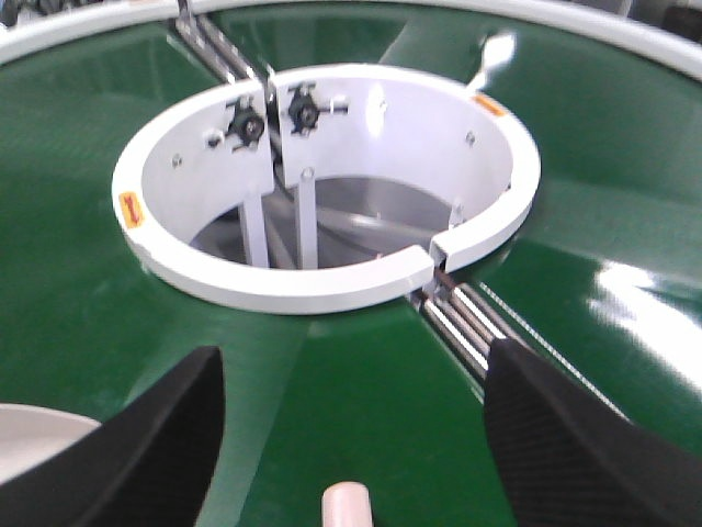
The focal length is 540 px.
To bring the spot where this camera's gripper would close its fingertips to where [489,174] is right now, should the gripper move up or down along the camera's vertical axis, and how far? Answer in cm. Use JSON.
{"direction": "up", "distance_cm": 14.9}

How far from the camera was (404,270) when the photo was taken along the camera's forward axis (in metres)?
0.66

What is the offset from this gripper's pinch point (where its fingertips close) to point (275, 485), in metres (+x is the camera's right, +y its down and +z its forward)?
(-0.069, 0.191, 0.380)

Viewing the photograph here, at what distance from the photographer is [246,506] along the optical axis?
48.7cm

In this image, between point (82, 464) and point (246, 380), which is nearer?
point (82, 464)

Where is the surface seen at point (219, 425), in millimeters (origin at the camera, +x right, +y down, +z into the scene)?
(-29, 40, 120)

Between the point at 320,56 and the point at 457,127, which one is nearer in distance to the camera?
the point at 457,127

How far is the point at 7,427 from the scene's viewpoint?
1.668 feet

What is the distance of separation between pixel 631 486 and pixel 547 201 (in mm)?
820

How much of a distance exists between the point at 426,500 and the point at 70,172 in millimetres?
723

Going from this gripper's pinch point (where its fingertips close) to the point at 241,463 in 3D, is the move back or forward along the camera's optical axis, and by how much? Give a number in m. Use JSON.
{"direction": "forward", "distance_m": 0.395}

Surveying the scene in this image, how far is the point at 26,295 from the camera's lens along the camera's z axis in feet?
2.21

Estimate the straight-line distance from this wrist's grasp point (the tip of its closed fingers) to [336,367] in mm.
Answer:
489

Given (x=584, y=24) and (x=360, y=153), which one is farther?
(x=584, y=24)

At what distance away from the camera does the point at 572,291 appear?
693 millimetres

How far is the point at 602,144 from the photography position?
95.8 cm

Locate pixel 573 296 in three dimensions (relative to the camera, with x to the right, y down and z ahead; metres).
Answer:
(0.278, 0.066, 0.686)

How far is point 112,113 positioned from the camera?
100.9cm

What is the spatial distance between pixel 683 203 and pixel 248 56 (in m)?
0.90

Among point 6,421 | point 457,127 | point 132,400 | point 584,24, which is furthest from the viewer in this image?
point 584,24

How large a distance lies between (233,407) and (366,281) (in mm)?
205

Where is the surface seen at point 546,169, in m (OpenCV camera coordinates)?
(0.322, -0.124, 0.900)

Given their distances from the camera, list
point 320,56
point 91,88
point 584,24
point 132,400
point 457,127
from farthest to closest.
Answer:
point 584,24, point 320,56, point 91,88, point 457,127, point 132,400

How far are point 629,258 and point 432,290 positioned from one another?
279 millimetres

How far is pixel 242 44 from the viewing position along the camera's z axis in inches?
49.80

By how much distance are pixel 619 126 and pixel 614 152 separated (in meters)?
0.09

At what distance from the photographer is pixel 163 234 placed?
700 mm
